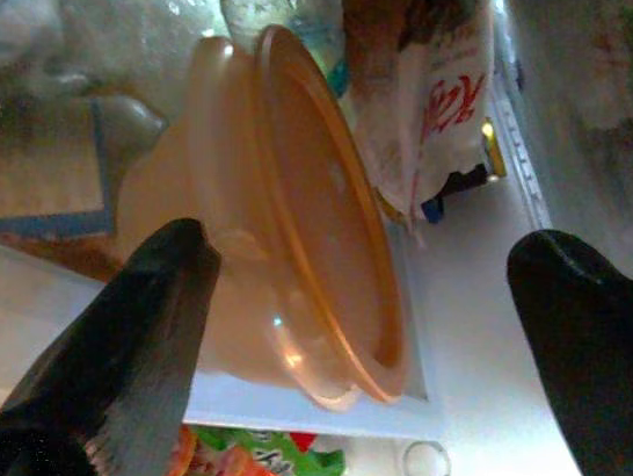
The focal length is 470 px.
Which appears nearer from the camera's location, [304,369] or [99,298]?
[99,298]

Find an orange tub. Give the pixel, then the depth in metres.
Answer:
(270,217), 0.110 metres

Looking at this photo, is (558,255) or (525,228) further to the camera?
(525,228)

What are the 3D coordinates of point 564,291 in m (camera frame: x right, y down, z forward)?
(0.043, 0.009, 0.079)

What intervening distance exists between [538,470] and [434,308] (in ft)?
0.577

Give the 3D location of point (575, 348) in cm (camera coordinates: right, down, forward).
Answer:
(4.3, 1.9, 7.7)

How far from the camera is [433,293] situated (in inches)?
19.97

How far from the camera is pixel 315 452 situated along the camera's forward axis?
45.0 centimetres

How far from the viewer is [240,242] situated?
0.110m

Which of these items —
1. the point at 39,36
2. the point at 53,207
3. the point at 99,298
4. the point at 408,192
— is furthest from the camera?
the point at 408,192

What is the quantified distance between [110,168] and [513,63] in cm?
30.1

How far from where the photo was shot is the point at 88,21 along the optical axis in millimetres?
209

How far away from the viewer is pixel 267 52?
13.9 centimetres

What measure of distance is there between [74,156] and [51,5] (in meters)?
0.088

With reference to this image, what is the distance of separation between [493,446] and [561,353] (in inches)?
16.71

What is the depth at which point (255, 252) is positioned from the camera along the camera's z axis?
112 mm

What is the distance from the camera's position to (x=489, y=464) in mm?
443

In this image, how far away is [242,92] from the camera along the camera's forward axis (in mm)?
122
